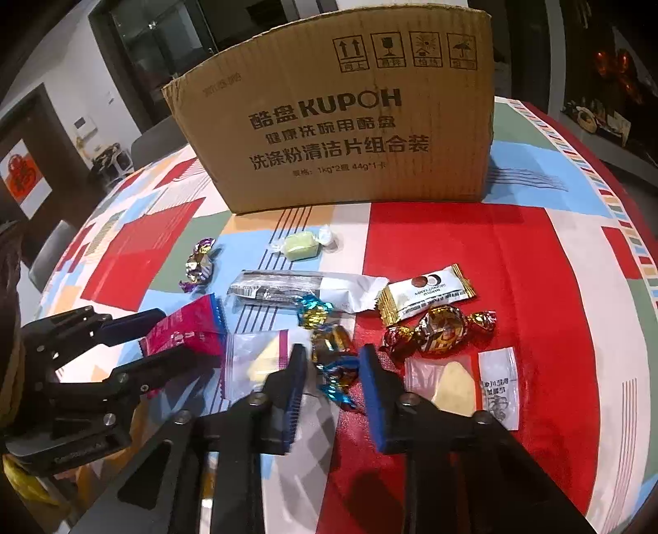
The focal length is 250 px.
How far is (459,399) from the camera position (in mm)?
97

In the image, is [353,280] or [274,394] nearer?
[274,394]

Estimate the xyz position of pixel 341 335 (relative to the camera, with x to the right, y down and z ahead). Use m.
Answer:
(0.004, 0.027, 0.126)

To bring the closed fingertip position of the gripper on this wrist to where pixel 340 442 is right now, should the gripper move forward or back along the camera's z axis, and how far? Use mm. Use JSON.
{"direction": "back", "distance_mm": 23}

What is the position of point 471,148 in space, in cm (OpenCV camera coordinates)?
(9.3, -9.1, 13.4)

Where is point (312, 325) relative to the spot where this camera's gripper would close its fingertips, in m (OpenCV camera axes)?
(-0.012, -0.014, 0.004)

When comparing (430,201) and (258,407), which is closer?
(258,407)

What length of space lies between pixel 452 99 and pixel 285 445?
186mm

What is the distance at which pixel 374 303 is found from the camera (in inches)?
5.18

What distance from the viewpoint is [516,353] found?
107mm

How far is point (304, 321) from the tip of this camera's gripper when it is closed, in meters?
0.023

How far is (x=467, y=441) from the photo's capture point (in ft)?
0.197

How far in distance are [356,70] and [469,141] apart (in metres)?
0.085

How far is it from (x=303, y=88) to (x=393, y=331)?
0.153m

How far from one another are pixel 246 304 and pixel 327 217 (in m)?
0.093

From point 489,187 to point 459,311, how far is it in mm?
143

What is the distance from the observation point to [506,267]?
0.448ft

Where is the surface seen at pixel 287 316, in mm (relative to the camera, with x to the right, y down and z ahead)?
(-28, 21, 155)

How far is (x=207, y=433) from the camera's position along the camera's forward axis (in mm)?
63

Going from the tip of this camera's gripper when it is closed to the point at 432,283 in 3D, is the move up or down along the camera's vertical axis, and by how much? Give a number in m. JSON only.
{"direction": "up", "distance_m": 0.036}

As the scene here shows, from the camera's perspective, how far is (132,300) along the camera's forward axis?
0.210 metres

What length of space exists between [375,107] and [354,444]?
0.188m

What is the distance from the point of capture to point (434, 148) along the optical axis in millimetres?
143

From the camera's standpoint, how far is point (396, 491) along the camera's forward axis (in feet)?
0.281

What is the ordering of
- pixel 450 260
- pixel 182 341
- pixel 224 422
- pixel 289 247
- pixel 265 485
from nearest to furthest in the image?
pixel 224 422
pixel 265 485
pixel 182 341
pixel 450 260
pixel 289 247

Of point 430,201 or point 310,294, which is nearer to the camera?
point 310,294

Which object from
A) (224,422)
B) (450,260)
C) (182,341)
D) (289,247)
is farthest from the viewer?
(289,247)
